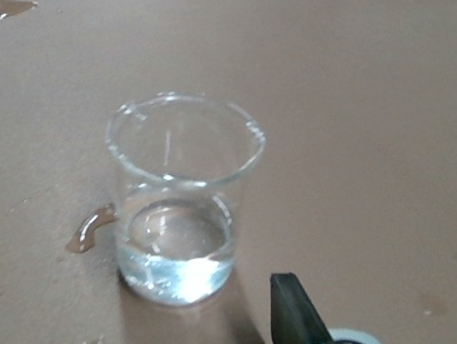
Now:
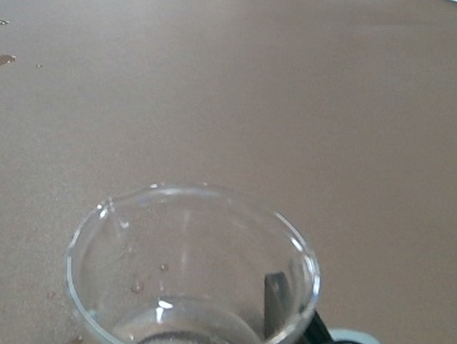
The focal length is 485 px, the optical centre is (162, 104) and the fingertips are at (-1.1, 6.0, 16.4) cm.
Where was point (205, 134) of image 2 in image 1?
[202, 70]
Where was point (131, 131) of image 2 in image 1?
[140, 67]
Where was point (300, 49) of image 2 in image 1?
[289, 1]
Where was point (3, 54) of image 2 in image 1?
[26, 0]
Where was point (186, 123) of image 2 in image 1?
[186, 61]
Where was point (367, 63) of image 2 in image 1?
[348, 15]
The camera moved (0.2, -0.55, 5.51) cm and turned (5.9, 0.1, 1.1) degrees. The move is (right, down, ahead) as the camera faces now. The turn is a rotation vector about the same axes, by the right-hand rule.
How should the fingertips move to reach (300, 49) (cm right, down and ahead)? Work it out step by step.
Same point in image 1: (289, 1)
Lens distortion: small
Without the rotation = (289, 1) rotated by (-5.9, -0.1, -1.1) degrees = (285, 50)
Parallax in x = 285 - 300 = -15 px
Pixels from centre = 285 - 162 = 123 px
Depth = (focal length × move right - pixels from centre × move ahead) / parallax = (485 × 0.2 - 123 × 5.51) / (-15) = (97 - 677.73) / (-15) = -580.73 / (-15) = 38.7 cm
Right of the camera = (x - centre x) × depth / focal length = (300 - 162) × 38.7 / 485 = 11.0 cm
Down from the camera = (y - centre y) × depth / focal length = (49 - 104) × 38.7 / 485 = -4.4 cm
From the fingertips = (right, down, depth) - fingertips = (11.0, -4.4, 38.7) - (-1.1, 6.0, 16.4) = (12.1, -10.4, 22.3) cm
Between the fingers? no
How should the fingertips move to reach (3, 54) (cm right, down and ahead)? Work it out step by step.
Same point in image 1: (26, 0)
Lens distortion: small
Without the rotation = (26, 0) rotated by (-5.9, -0.1, -1.1) degrees = (26, 54)
Parallax in x = 26 - 3 = 23 px
Pixels from centre = 26 - 162 = -136 px
Depth = (focal length × move right - pixels from centre × move ahead) / parallax = (485 × 0.2 - (-136) × 5.51) / 23 = (97 - (-749.36)) / 23 = 846.36 / 23 = 36.8 cm
Right of the camera = (x - centre x) × depth / focal length = (3 - 162) × 36.8 / 485 = -12.1 cm
Down from the camera = (y - centre y) × depth / focal length = (54 - 104) × 36.8 / 485 = -3.8 cm
From the fingertips = (right, down, depth) - fingertips = (-12.1, -3.8, 36.8) - (-1.1, 6.0, 16.4) = (-11.0, -9.8, 20.4) cm
Between the fingers? no
